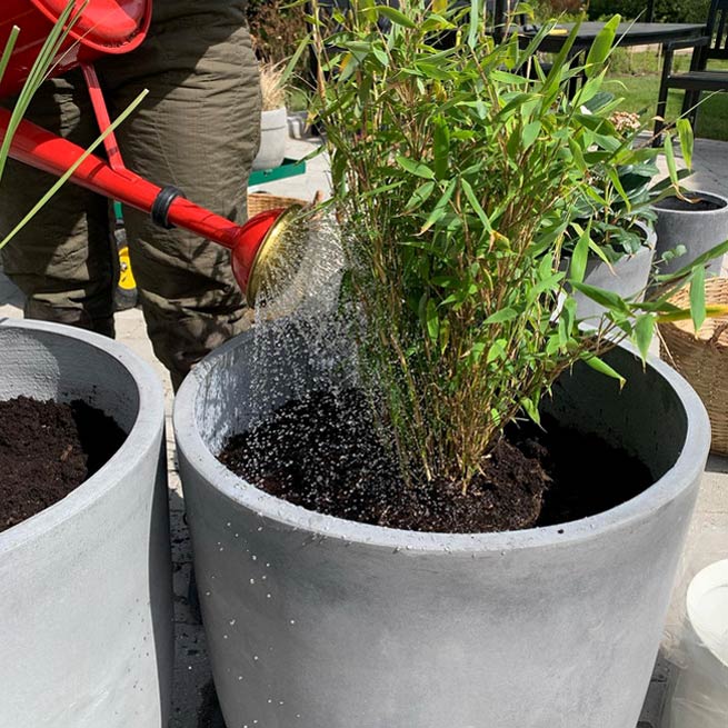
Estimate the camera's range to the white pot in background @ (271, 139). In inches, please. The camera is 140.5 in from the white pot in background @ (271, 139).
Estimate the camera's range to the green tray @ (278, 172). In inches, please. The camera is 132.3 in from the green tray @ (278, 172).
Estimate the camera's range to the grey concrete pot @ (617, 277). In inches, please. The camera is 84.1 in from the grey concrete pot @ (617, 277).
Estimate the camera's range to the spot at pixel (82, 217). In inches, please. The camera is 74.8 in from the spot at pixel (82, 217).
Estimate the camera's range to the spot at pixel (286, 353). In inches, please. The camera is 66.9 in from the spot at pixel (286, 353).
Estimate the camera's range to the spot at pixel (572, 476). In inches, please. The camera is 63.1 in from the spot at pixel (572, 476).
